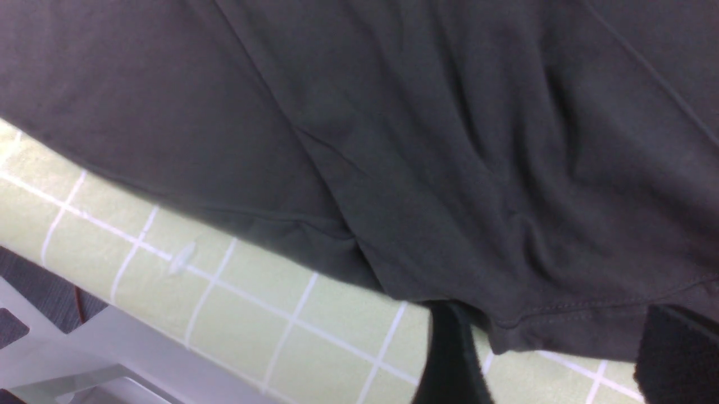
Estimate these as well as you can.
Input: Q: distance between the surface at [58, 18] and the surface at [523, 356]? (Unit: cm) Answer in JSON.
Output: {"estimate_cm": 31.7}
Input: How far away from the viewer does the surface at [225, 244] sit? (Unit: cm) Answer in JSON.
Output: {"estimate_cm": 27.4}
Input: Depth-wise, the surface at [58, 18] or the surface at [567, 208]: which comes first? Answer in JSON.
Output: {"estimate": "surface at [567, 208]"}
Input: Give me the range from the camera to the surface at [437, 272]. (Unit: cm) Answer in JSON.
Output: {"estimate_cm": 25.4}
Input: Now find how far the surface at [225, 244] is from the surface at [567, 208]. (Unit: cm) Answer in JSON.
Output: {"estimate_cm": 17.7}
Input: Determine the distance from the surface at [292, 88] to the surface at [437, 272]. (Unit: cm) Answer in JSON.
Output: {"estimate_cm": 12.4}
